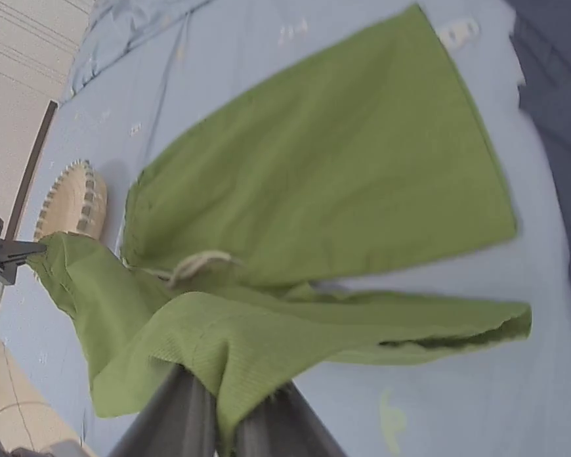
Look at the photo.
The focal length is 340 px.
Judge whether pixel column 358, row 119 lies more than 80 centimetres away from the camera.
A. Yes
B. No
B.
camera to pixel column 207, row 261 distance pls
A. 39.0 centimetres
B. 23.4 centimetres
A.
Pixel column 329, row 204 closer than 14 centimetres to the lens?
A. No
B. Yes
A.
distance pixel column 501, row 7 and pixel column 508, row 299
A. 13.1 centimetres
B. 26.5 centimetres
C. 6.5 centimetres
B.
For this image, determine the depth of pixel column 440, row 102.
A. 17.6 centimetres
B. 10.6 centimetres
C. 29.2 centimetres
C.
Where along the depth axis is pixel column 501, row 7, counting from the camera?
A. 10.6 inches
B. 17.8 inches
A.
